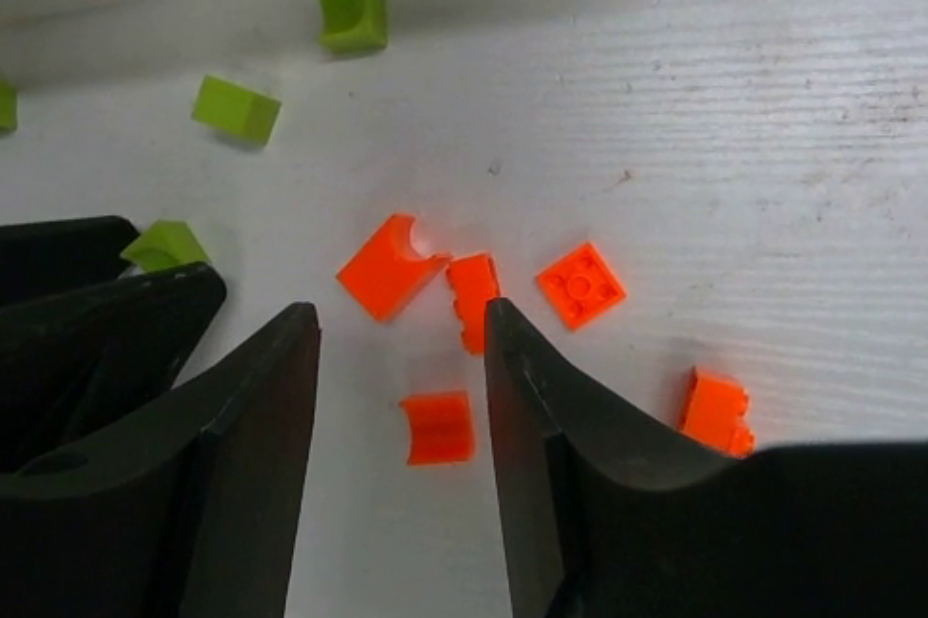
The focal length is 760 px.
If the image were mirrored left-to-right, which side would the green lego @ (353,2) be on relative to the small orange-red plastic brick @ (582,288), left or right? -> Right
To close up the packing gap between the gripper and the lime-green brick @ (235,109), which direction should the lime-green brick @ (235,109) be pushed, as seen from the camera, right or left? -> Right
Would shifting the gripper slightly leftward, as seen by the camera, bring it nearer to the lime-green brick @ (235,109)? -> Yes
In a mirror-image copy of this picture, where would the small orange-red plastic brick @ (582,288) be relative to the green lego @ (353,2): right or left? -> Left
